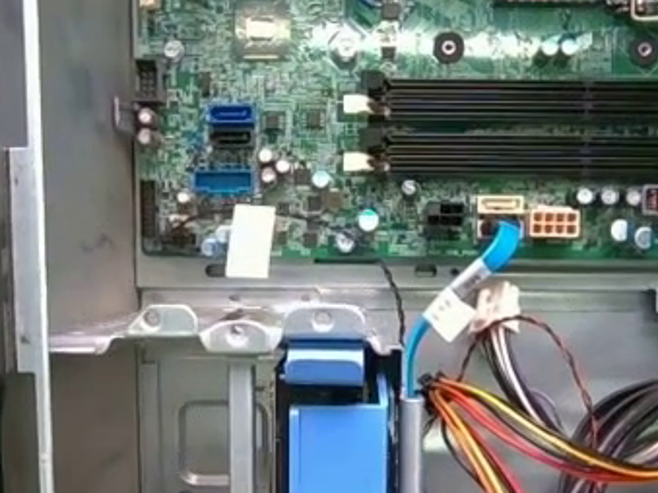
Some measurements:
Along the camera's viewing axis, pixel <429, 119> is 29.6 cm out.
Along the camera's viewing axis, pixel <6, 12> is 15.4 cm out.
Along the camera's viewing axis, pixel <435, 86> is 29.7 cm out.
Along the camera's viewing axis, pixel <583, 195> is 28.9 cm out.
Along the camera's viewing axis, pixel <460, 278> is 25.0 cm out.
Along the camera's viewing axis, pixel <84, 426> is 24.5 cm out.
